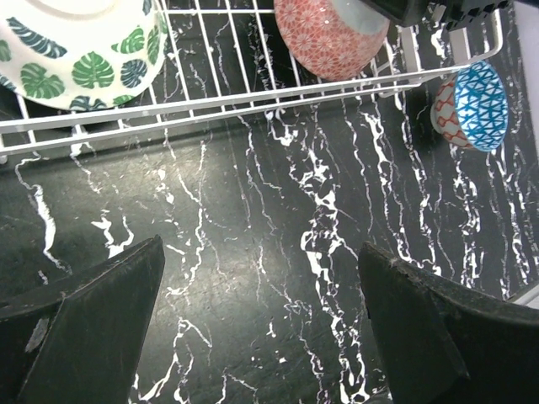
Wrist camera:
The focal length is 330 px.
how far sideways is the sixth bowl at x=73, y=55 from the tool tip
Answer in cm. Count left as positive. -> 10
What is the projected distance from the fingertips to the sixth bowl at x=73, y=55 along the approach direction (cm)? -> 9
